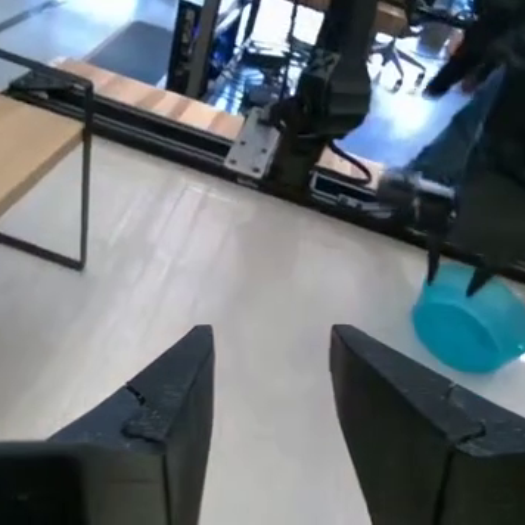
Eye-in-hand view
The left-right offset of the bowl at pixel 477,331 with respect to the end effector is 225 millimeters to the right.
